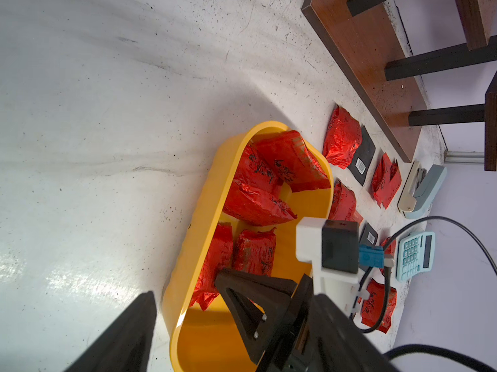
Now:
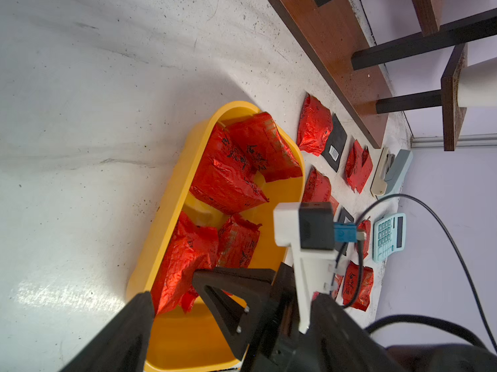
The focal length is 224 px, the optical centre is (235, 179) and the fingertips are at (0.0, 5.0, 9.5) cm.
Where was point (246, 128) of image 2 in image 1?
[274, 144]
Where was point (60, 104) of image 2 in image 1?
[99, 114]
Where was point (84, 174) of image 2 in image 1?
[117, 180]
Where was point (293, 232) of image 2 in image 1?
[315, 250]
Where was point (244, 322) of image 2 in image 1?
[261, 329]
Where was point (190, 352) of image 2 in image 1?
[218, 362]
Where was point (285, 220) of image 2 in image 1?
[308, 237]
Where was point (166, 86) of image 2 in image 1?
[197, 97]
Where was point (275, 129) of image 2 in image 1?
[303, 146]
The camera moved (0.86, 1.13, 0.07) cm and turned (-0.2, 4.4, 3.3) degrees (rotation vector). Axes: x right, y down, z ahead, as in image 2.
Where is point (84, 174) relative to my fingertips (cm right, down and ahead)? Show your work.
In image 1: (117, 180)
Lens distortion: small, but non-square pixels can throw off triangulation
Depth by eye ≈ 19.7 cm
Right of the camera = (x − centre x) × depth / focal length = (84 − 235) × 19.7 / 224 = -13.3 cm
Down from the camera = (y − centre y) × depth / focal length = (174 − 179) × 19.7 / 224 = -0.4 cm
Offset = (right, down, depth) − fingertips = (-13.3, -0.4, 19.7) − (0.0, 5.0, 9.5) = (-13.3, -5.4, 10.2) cm
Would the fingertips close on that exact spot? no
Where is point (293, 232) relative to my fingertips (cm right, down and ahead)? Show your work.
In image 1: (315, 250)
Lens distortion: small, but non-square pixels can throw off triangulation
Depth by eye ≈ 17.4 cm
Right of the camera ≈ 4.5 cm
Down from the camera ≈ 3.8 cm
Offset = (right, down, depth) − fingertips = (4.5, 3.8, 17.4) − (0.0, 5.0, 9.5) = (4.5, -1.2, 7.9) cm
Would the fingertips close on that exact spot? no
